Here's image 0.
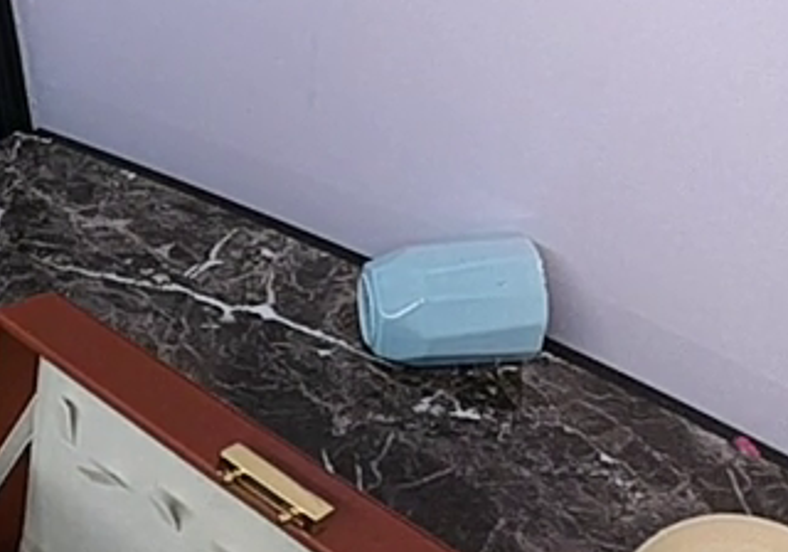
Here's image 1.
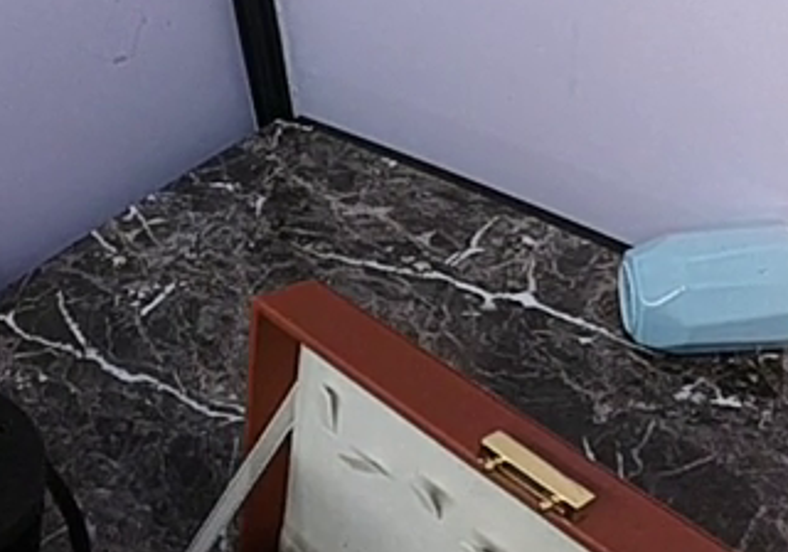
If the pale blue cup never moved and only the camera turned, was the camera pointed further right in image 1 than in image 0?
no
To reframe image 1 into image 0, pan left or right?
right
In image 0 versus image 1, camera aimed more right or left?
right
